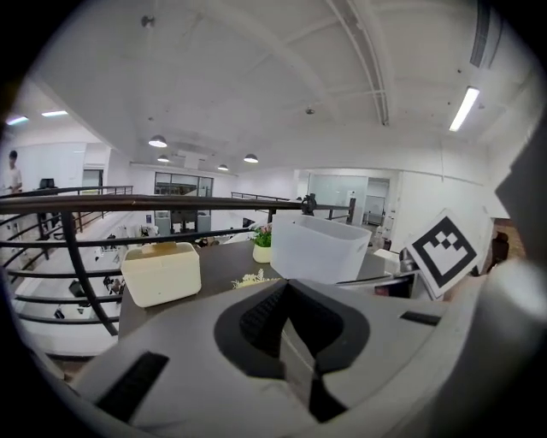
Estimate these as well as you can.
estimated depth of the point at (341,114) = 259 cm
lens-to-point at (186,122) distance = 303 cm
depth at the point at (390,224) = 322 cm
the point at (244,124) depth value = 351 cm
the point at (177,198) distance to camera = 55 cm
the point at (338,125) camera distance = 312 cm
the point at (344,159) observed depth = 325 cm
